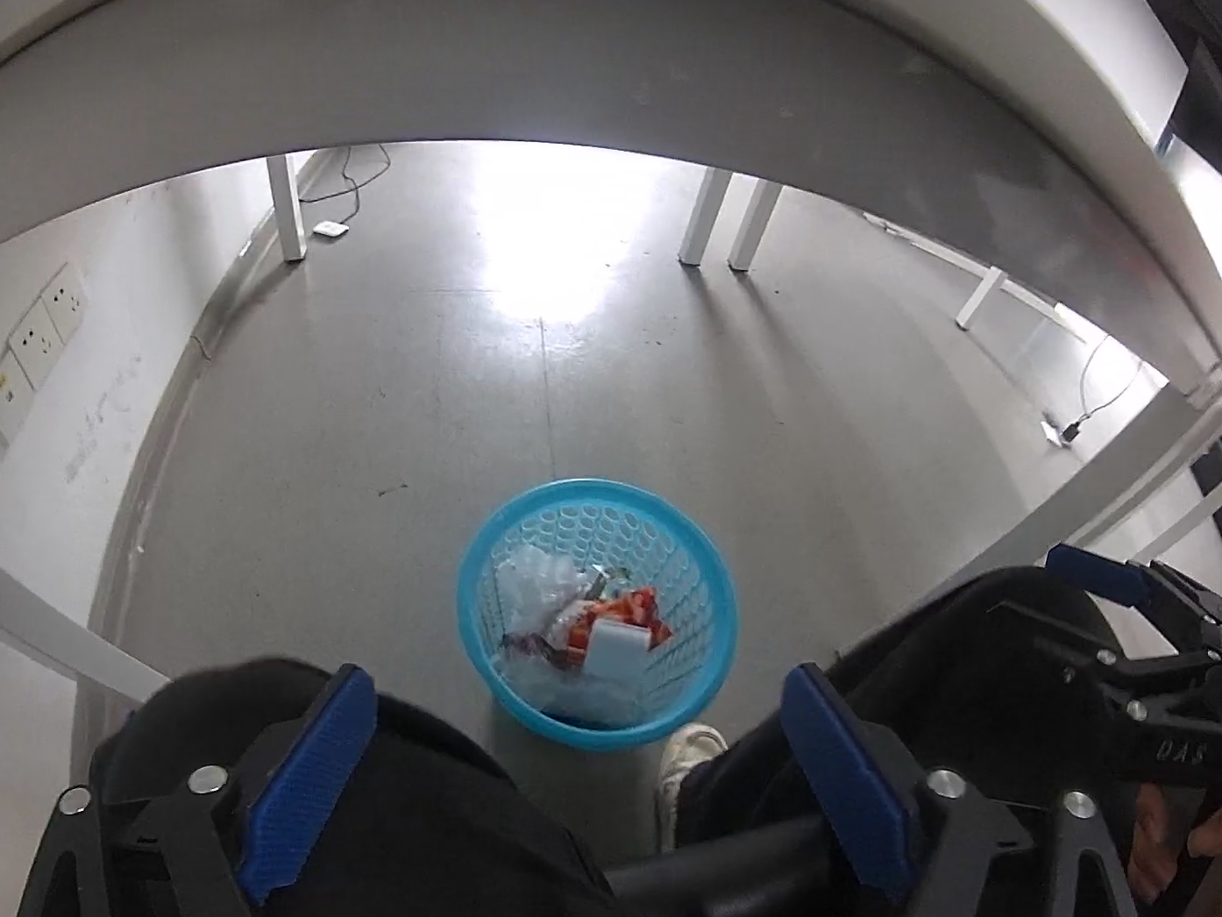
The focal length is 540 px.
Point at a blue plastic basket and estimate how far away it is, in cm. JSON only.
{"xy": [601, 522], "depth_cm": 58.8}
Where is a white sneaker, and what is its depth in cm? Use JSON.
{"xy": [693, 744], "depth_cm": 62.6}
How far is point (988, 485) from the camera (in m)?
1.065
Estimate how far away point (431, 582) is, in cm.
72.7
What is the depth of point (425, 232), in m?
1.178
